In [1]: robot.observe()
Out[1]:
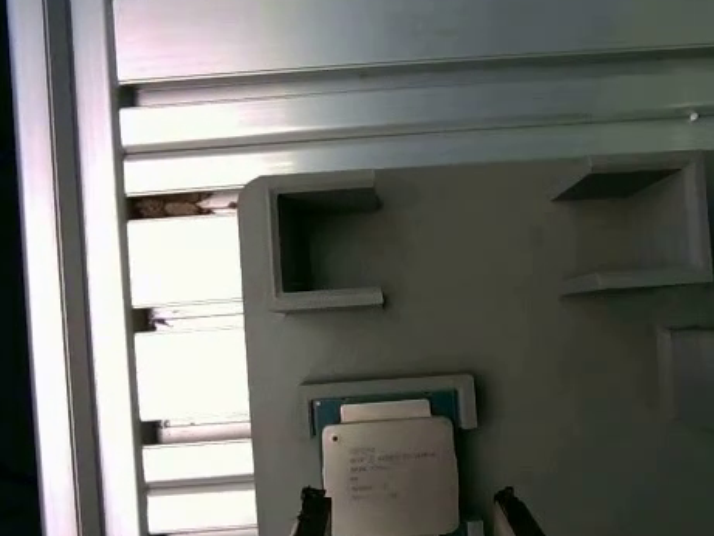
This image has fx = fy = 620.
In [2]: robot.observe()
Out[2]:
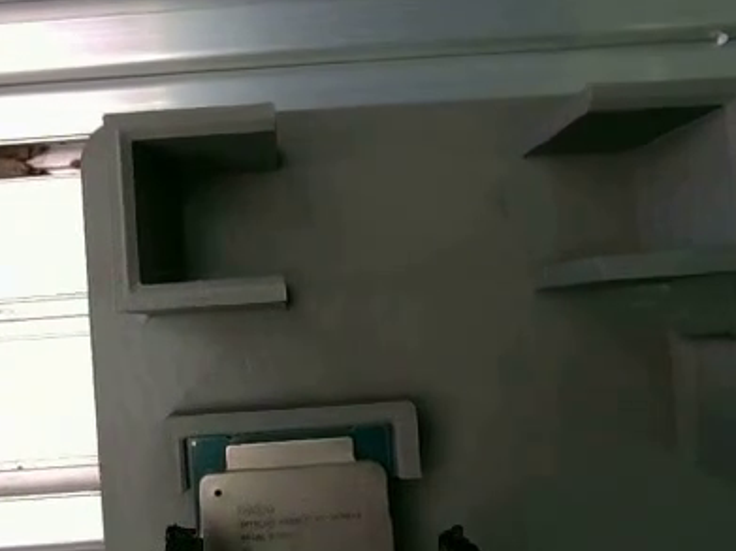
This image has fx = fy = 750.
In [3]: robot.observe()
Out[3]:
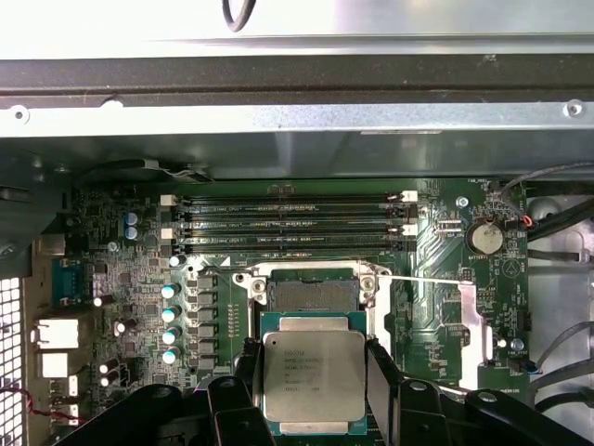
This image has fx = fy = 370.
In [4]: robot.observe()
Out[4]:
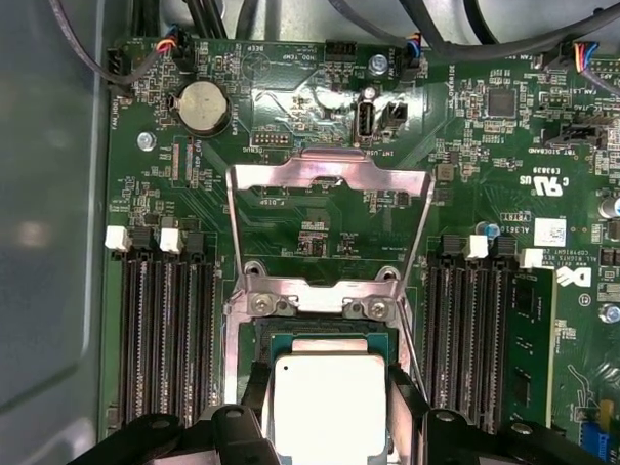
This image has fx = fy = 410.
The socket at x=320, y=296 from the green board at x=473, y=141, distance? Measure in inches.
3.6
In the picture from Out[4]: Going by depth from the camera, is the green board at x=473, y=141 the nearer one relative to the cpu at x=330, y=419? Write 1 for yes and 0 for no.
0
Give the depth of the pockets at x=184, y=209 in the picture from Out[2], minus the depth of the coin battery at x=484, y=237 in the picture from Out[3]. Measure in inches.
-2.3
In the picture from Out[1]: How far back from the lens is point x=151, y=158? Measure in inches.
8.8
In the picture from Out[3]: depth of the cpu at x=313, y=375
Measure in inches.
5.9
